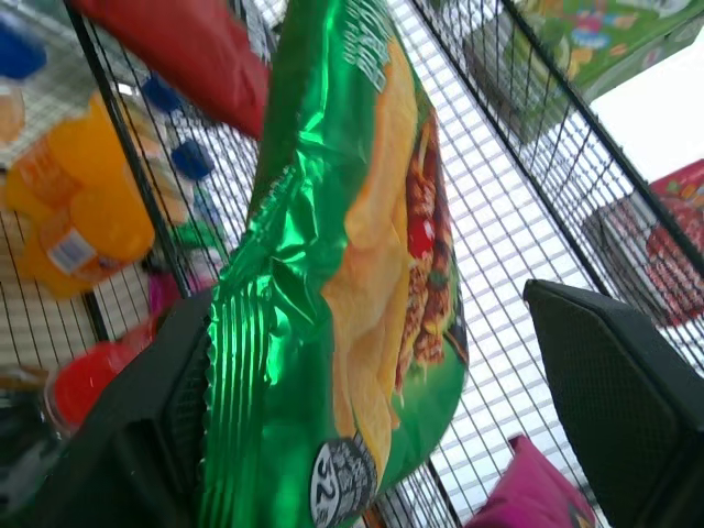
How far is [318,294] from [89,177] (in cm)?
32.4

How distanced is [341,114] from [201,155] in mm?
256

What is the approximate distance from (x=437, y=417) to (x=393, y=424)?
0.037 m

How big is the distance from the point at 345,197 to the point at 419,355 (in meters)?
0.065

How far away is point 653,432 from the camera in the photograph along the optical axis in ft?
0.203

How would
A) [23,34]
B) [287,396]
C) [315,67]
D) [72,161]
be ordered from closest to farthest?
[287,396] < [315,67] < [23,34] < [72,161]

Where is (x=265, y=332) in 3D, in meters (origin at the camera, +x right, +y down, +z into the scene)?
(-0.012, 0.010, 0.062)

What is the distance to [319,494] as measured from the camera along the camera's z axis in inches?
2.50

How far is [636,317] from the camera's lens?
7.3cm

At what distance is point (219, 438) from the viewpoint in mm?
59

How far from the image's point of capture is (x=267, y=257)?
0.065m

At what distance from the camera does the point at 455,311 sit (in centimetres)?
15.0

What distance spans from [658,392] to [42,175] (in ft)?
1.291

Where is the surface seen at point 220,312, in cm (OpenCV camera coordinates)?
(-1.8, 0.7, 6.3)

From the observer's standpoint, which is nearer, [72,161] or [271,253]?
[271,253]

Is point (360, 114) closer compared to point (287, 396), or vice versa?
point (287, 396)

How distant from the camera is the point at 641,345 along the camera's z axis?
6.8cm

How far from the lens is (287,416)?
60mm

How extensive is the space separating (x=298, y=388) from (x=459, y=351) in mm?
100

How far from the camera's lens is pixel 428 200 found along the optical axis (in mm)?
126

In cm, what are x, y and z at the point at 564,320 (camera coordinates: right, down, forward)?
(4.3, 1.1, 8.6)

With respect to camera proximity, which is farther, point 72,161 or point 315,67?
point 72,161

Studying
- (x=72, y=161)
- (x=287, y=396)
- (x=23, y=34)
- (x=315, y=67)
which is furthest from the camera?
(x=72, y=161)
